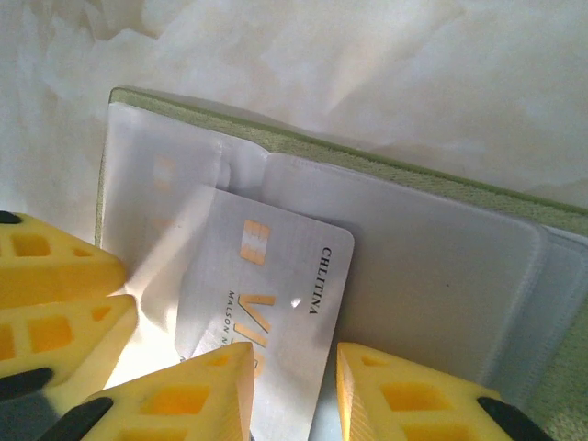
> Is the camera more than 0.08 m away from point (310,112)?
Yes
> Please report the distance between the lens and point (488,186). I need it in meters.
0.079 m
> Roughly how far is point (318,121) from point (341,230) in the actual scene, in meters?
0.030 m
> Please compare point (154,74) and point (78,377) and say which is nearer to the camera.
Point (78,377)
> Camera-to-point (318,121) range, in meters?
0.097 m
> How far do you reckon point (288,123) is from point (78,377), in meters?
0.088 m
> How much distance separates the camera from point (341,230), in meters?
0.093 m
> Estimate the camera's range to point (288,123). I need it in meters.
0.101 m
